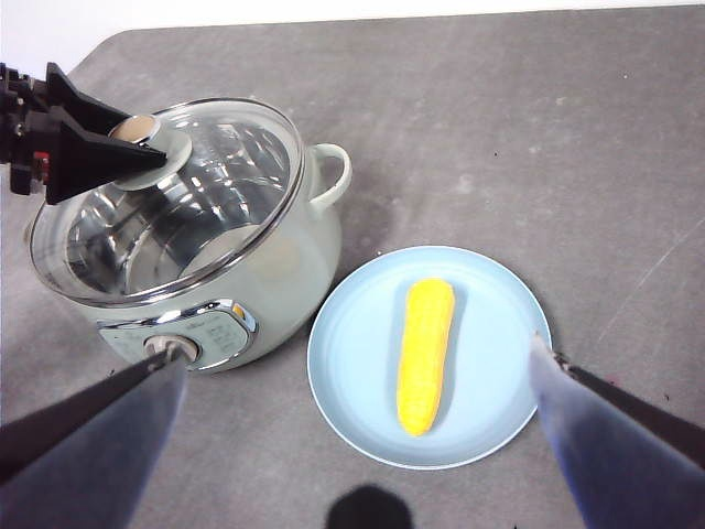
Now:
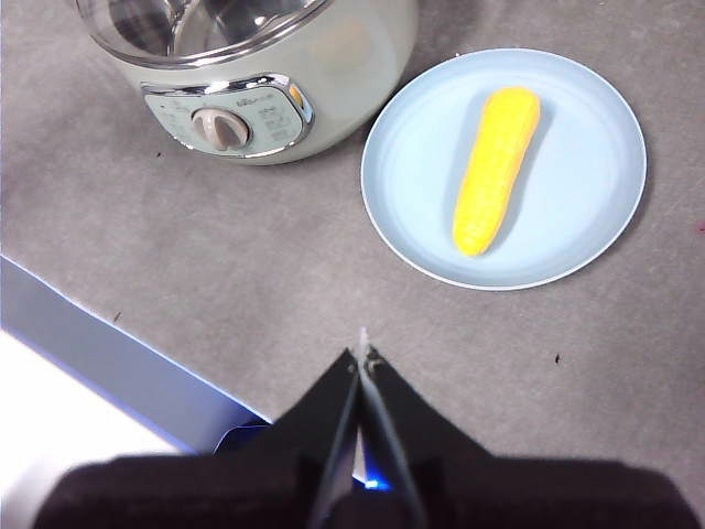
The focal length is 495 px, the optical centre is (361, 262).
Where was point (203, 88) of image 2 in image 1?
[154, 320]
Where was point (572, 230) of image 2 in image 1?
[503, 398]
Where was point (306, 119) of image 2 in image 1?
[251, 329]
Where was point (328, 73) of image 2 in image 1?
[268, 289]
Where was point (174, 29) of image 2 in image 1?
[125, 264]
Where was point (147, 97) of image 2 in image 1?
[101, 331]
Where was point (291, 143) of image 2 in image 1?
[238, 352]
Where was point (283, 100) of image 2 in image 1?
[229, 319]
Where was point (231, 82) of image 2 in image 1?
[181, 311]
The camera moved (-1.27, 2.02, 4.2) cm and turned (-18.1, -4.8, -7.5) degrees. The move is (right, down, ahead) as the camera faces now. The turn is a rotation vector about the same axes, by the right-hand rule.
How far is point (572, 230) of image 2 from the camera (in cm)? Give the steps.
Match in image 1: (503, 398)
Lens distortion: small
With the camera's turn undone = (503, 398) rotated by (18.1, 4.8, 7.5) degrees = (534, 260)
Shift in x = 534 − 572 = -38 px
Pixels from centre = 534 − 361 = 173 px
Depth = (focal length × move right − pixels from centre × move ahead) ÷ shift = (495 × (-1.27) − 173 × 4.2) ÷ (-38) = (-628.65 − 726.6) ÷ (-38) = -1355.25 ÷ (-38) = 35.7 cm
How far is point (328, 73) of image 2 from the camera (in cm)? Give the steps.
Match in image 1: (268, 289)
Lens distortion: small
With the camera's turn undone = (268, 289) rotated by (18.1, 4.8, 7.5) degrees = (316, 120)
Shift in y = 120 − 73 = 47 px
Pixels from centre = 120 − 262 = -142 px
Depth = (focal length × move down − pixels from centre × move ahead) ÷ shift = (495 × 2.02 − (-142) × 4.2) ÷ 47 = (999.9 − (-596.4)) ÷ 47 = 1596.3 ÷ 47 = 34.0 cm
